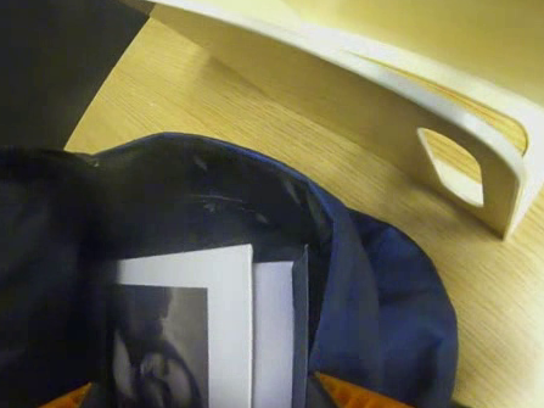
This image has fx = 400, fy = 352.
Measured from the camera, the spot at 409,52 is 0.245 metres away.
From where the picture was taken, the spot at 222,121 is about 0.328 metres away.
The spot at 336,40 and the spot at 139,54 differ in depth, and the closer of them is the spot at 336,40.
